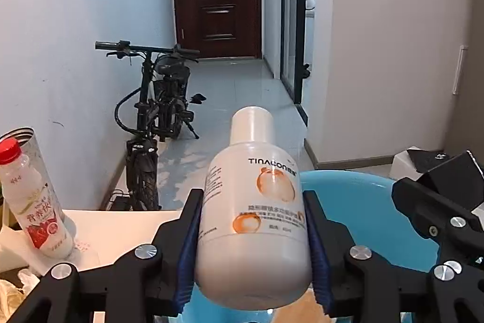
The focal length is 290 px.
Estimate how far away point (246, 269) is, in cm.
7.4
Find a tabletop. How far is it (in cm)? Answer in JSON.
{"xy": [120, 223], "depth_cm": 41.6}
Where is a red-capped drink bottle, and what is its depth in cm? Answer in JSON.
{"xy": [31, 199], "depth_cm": 27.9}
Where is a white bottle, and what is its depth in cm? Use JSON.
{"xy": [254, 218], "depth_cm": 8.2}
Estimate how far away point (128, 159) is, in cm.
123.3
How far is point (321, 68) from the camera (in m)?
1.536
